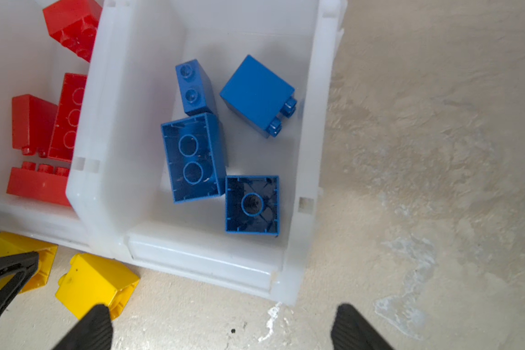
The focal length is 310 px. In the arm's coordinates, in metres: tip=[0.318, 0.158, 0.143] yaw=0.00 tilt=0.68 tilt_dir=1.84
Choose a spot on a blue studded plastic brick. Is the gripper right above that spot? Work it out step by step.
Blue studded plastic brick: at (192, 136)
Where the gripper would land: (256, 277)
Gap right in the image ≈ -0.036 m
Gap up in the image ≈ 0.076 m
Image right, in the arm's axes = (cos(yaw), sin(yaw)) = (cos(0.00), sin(0.00)) = (1.000, 0.000)
Image up, in the arm's axes = (-sin(yaw), cos(yaw)) = (0.000, 1.000)
Move = gap right * image right + gap up * image up = -0.036 * (1.000, 0.000) + 0.076 * (0.000, 1.000) = (-0.036, 0.076) m
Target = tip + move = (0.318, 0.158) + (-0.036, 0.076) = (0.282, 0.234) m
Distance to move = sqrt((-0.036)^2 + 0.076^2) = 0.084 m
Lined up (within 0.02 m)? 0.084 >= 0.02, so no
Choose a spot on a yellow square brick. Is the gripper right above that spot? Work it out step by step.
Yellow square brick: at (97, 281)
Where the gripper would land: (256, 277)
Gap right in the image ≈ -0.109 m
Gap up in the image ≈ -0.010 m
Image right, in the arm's axes = (cos(yaw), sin(yaw)) = (cos(0.00), sin(0.00)) = (1.000, 0.000)
Image up, in the arm's axes = (-sin(yaw), cos(yaw)) = (0.000, 1.000)
Move = gap right * image right + gap up * image up = -0.109 * (1.000, 0.000) + (-0.010) * (0.000, 1.000) = (-0.109, -0.010) m
Target = tip + move = (0.318, 0.158) + (-0.109, -0.010) = (0.209, 0.148) m
Distance to move = sqrt((-0.109)^2 + (-0.010)^2) = 0.109 m
Lined up (within 0.02 m)? 0.109 >= 0.02, so no
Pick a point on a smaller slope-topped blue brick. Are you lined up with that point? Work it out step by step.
Smaller slope-topped blue brick: at (259, 96)
Where the gripper would land: (256, 277)
Gap right in the image ≈ 0.004 m
Gap up in the image ≈ 0.102 m
Image right, in the arm's axes = (cos(yaw), sin(yaw)) = (cos(0.00), sin(0.00)) = (1.000, 0.000)
Image up, in the arm's axes = (-sin(yaw), cos(yaw)) = (0.000, 1.000)
Move = gap right * image right + gap up * image up = 0.004 * (1.000, 0.000) + 0.102 * (0.000, 1.000) = (0.004, 0.102) m
Target = tip + move = (0.318, 0.158) + (0.004, 0.102) = (0.322, 0.260) m
Distance to move = sqrt(0.004^2 + 0.102^2) = 0.102 m
Lined up (within 0.02 m)? 0.102 >= 0.02, so no
